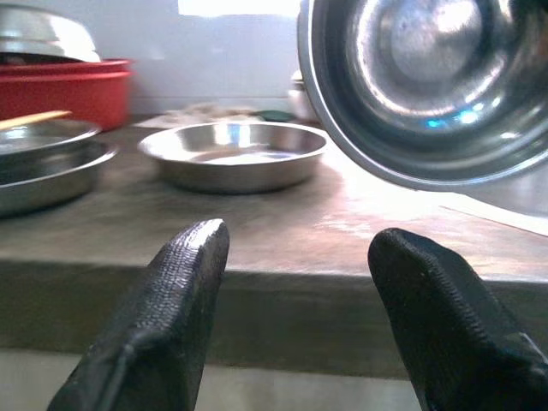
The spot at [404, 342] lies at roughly 8.0 centimetres from the camera.
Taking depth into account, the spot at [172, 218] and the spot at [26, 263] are 9.7 centimetres apart.
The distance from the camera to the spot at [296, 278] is 20.1 centimetres.
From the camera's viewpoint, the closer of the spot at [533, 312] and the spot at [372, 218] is the spot at [533, 312].
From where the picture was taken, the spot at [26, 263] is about 22.1 centimetres away.
